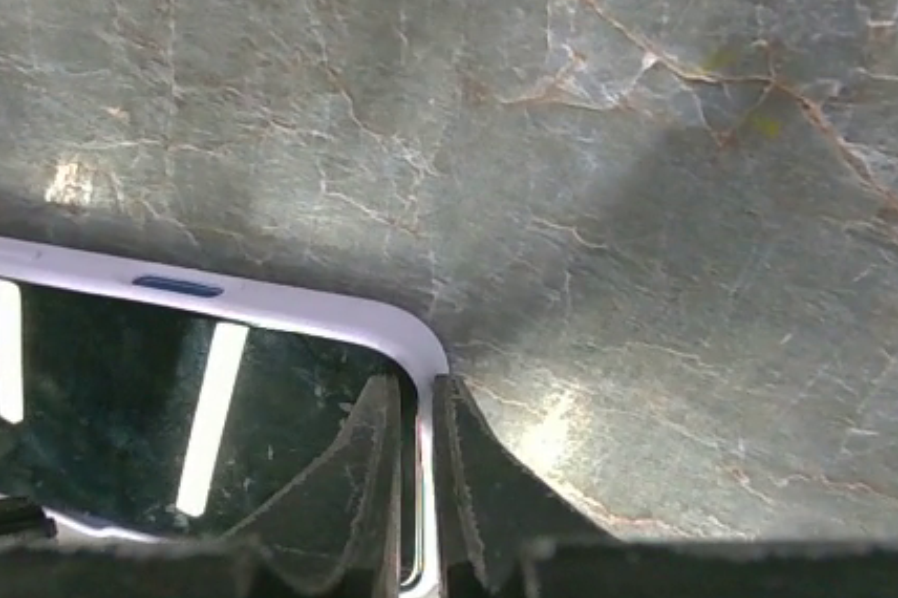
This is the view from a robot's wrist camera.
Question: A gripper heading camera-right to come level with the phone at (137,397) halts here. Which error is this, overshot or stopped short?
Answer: Overshot

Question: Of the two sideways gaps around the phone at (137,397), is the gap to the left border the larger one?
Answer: No

